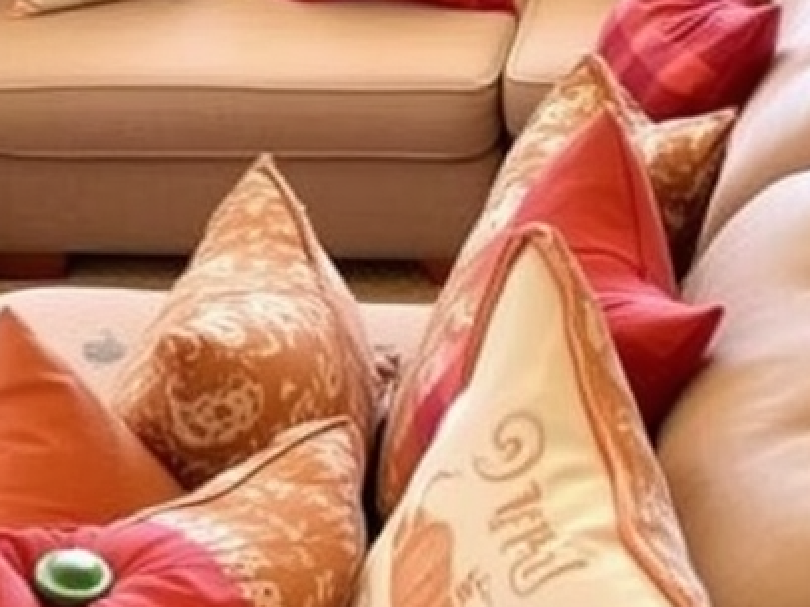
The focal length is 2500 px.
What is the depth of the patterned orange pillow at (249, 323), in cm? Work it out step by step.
Endpoints: (266, 157), (361, 441)
Real size ≈ 27.8 cm
Size in pixels = √((361 − 266)² + (441 − 157)²) = 299 px
Distance from the camera = focal length × real size / size in pixels = 2500 × 27.8 / 299 = 232.4 cm
